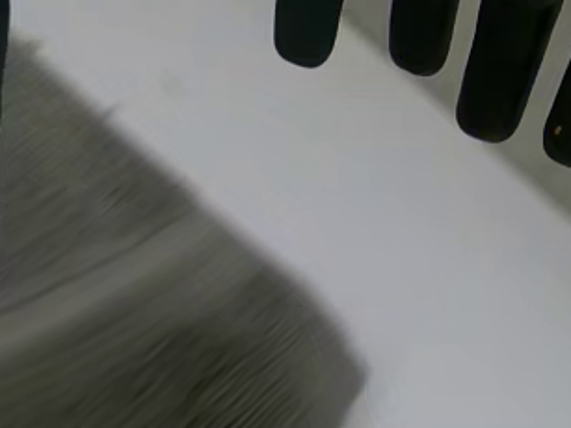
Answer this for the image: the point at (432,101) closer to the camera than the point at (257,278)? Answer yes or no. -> No
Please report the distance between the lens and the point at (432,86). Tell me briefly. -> Close to 70 cm.
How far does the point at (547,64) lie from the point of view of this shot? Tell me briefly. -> 66 cm or so.
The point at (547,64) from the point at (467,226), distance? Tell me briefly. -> Approximately 23 cm.
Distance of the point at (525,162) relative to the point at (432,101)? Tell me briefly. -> They're about 11 cm apart.
